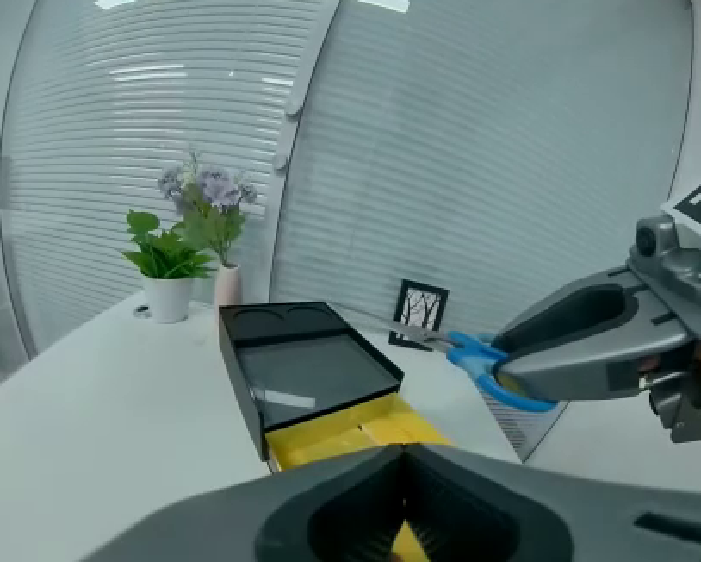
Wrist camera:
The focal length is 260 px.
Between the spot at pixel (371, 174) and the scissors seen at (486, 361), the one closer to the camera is the scissors seen at (486, 361).
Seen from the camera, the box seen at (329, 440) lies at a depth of 30 cm.
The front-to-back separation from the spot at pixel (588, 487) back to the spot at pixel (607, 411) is 51 cm.
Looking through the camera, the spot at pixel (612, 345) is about 8 cm away.
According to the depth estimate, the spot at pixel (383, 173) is 54 cm from the camera.
